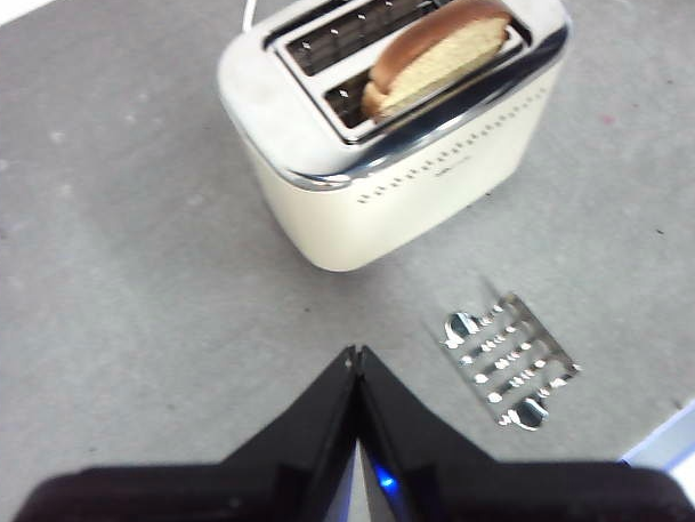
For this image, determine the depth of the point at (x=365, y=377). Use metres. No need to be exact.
0.11

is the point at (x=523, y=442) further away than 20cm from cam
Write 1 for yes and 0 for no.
1

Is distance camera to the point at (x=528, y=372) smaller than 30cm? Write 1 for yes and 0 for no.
0

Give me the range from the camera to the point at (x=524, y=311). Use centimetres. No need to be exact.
48

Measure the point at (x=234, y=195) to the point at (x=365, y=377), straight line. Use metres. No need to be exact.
0.46

